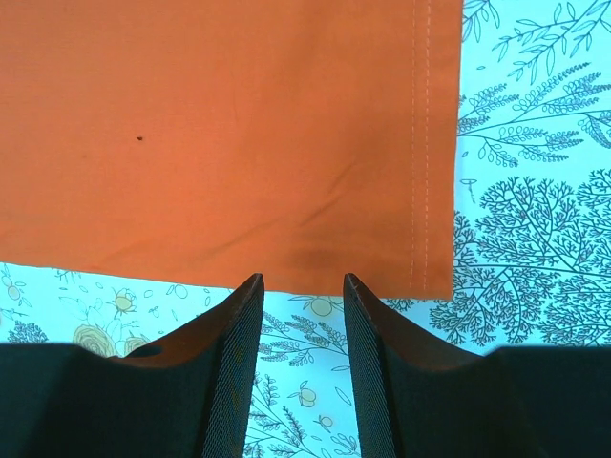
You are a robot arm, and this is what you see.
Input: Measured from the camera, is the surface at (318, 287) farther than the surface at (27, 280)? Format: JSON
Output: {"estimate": false}
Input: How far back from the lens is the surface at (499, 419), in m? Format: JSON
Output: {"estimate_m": 0.035}
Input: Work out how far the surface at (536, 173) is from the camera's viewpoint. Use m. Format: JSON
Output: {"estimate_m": 0.156}
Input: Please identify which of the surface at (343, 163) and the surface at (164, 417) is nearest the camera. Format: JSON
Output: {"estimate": "surface at (164, 417)"}
